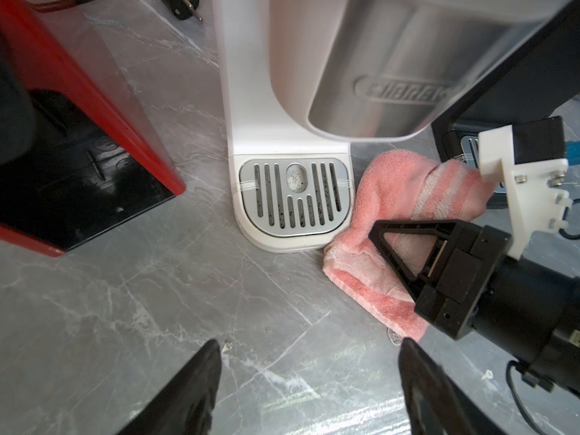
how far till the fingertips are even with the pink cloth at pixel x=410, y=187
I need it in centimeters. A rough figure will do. About 14 centimeters
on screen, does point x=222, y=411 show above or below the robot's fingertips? Below
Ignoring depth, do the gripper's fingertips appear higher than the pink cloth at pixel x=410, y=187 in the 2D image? No
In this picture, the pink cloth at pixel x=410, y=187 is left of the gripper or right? Right
